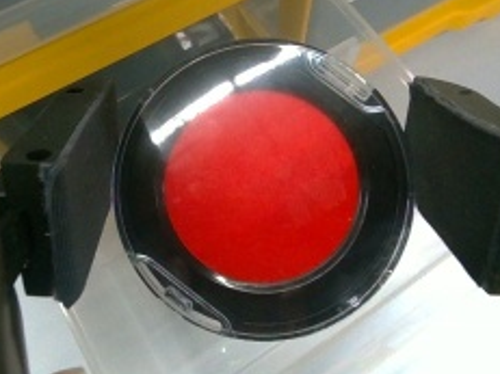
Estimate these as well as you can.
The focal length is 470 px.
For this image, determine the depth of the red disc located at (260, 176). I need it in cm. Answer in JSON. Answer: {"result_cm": 8.9}
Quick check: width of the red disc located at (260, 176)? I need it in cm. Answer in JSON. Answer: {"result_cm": 3.7}
